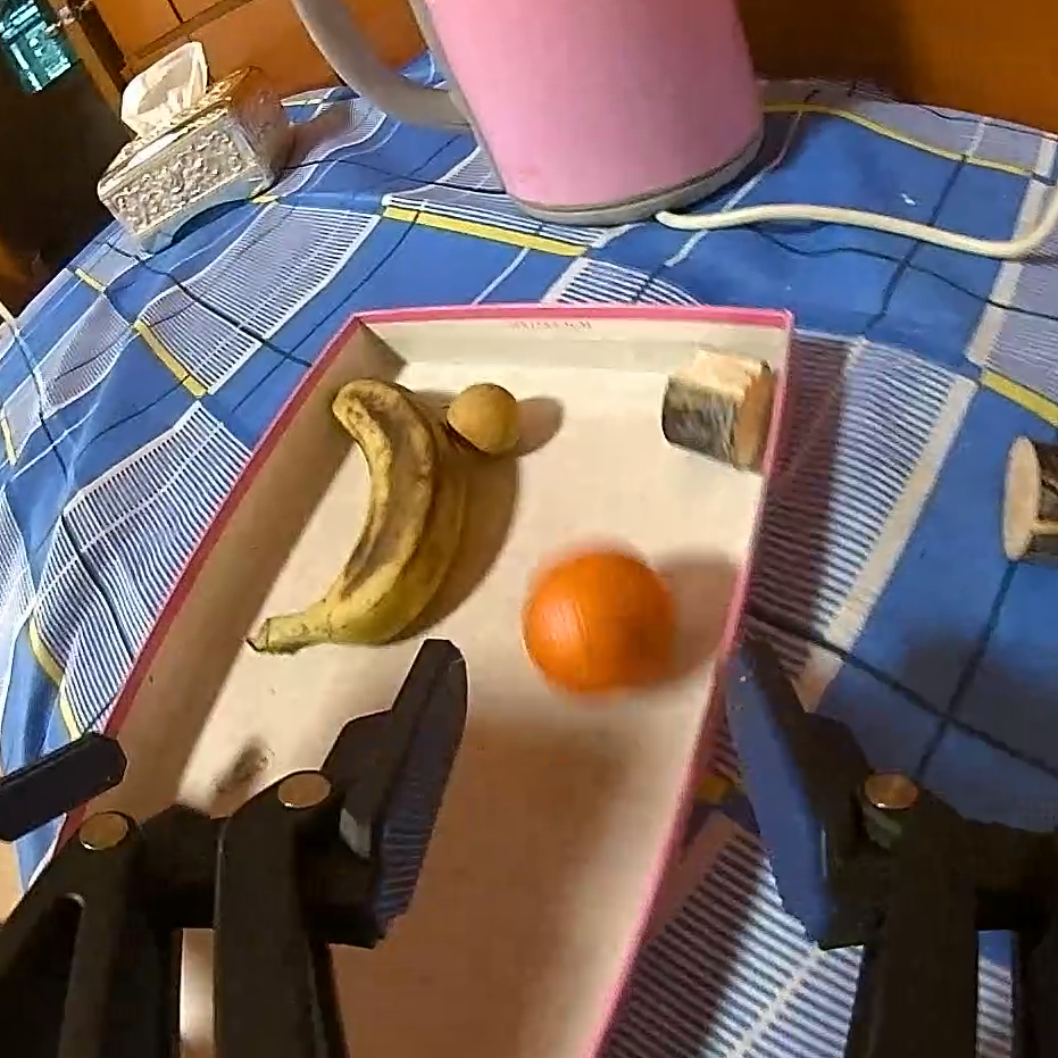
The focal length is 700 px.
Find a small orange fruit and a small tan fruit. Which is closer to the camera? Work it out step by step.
Small orange fruit: pixel (600, 611), depth ~ 16.0 cm
Small tan fruit: pixel (481, 417), depth ~ 23.3 cm
Compare the depths: 16.0 < 23.3
Closer to the camera: small orange fruit
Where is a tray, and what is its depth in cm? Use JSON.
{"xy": [481, 1011], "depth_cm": 13.6}
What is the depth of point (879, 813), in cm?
7.2
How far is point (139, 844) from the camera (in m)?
0.063
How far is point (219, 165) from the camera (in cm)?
50.6
